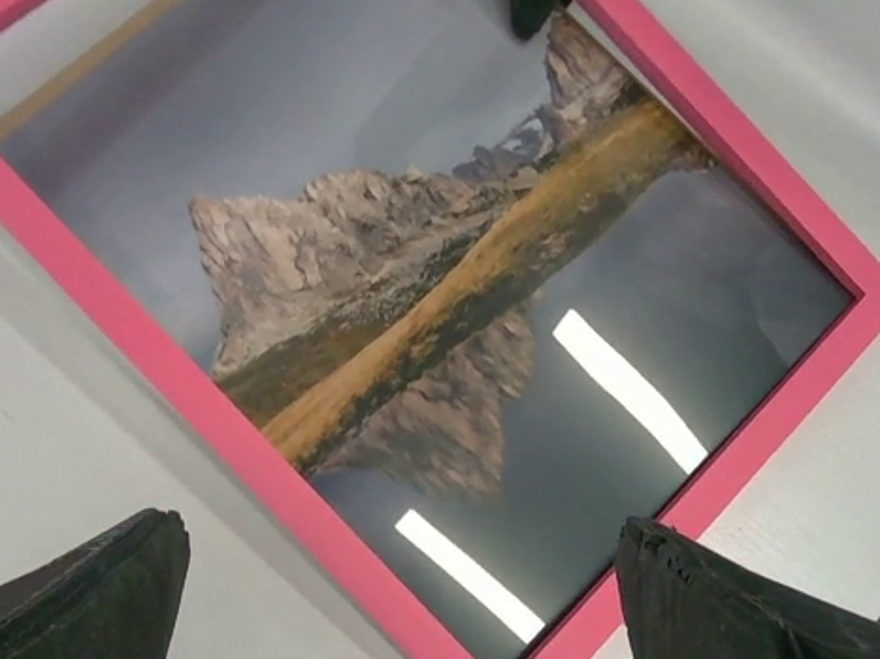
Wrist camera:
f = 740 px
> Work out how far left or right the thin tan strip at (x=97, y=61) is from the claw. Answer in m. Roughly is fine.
left: 0.18 m
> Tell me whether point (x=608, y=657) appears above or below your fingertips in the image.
below
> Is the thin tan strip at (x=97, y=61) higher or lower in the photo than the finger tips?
higher
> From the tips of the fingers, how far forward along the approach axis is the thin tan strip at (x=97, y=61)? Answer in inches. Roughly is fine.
about 15 in
